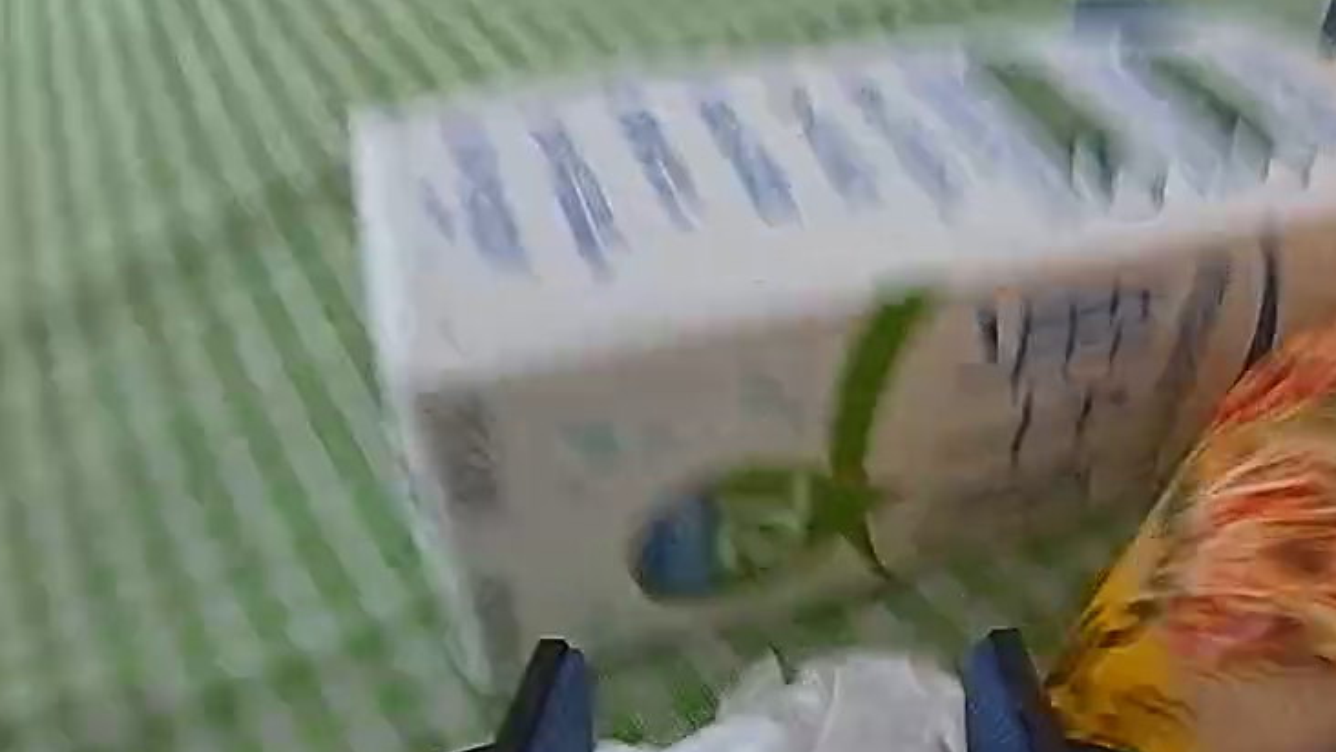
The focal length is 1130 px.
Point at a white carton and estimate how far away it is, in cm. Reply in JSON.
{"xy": [732, 331], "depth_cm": 16.3}
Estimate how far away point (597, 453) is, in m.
0.169
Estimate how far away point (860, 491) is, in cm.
19.9
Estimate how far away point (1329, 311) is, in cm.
21.8
